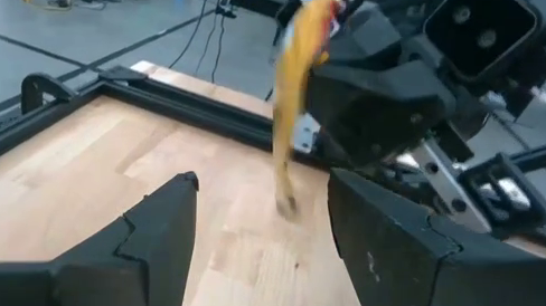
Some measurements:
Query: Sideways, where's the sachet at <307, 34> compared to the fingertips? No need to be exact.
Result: 0.02 m to the right
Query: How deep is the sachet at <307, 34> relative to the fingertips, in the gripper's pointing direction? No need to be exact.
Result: 0.05 m
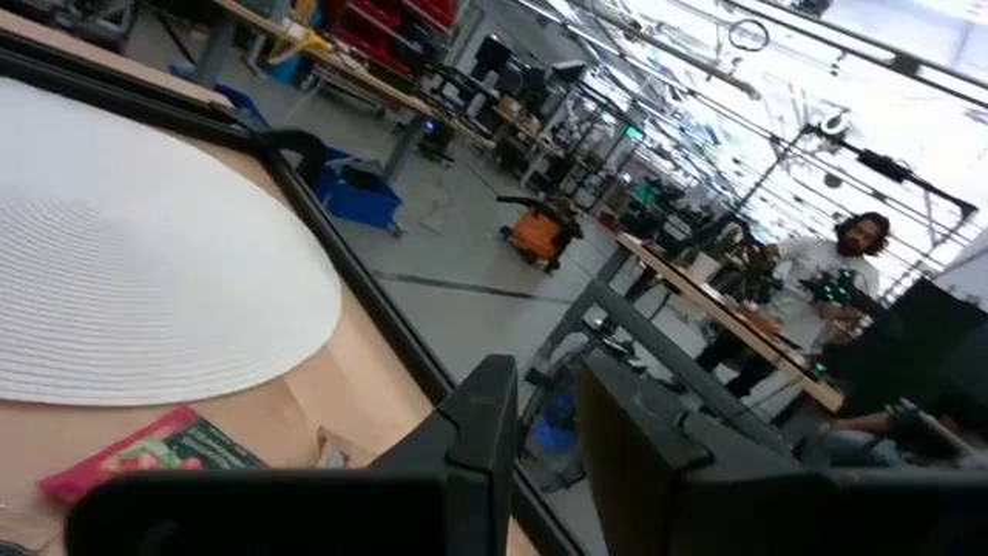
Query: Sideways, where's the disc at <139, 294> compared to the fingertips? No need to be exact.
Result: 0.24 m to the left
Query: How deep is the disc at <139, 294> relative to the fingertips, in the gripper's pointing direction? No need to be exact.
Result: 0.19 m
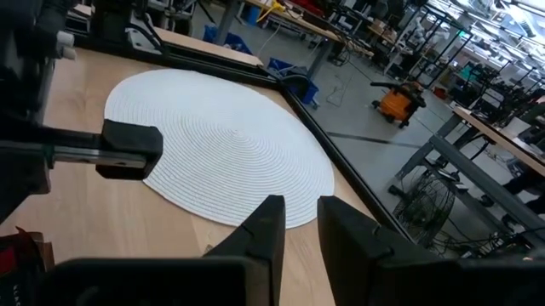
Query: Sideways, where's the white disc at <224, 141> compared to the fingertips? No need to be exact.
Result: 0.09 m to the left
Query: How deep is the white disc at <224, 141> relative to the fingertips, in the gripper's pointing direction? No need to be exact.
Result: 0.30 m
